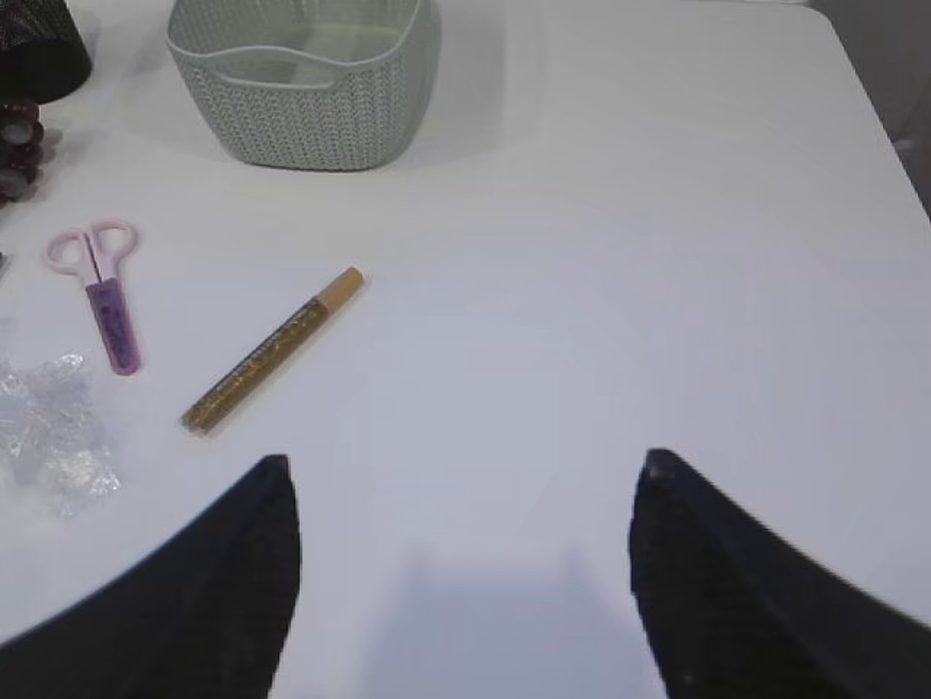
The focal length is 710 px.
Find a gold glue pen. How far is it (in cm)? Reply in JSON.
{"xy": [272, 351], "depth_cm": 38.9}
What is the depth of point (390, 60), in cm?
42.1
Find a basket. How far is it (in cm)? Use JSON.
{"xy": [306, 74], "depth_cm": 41.8}
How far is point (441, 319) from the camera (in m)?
0.42
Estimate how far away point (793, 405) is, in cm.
38.4
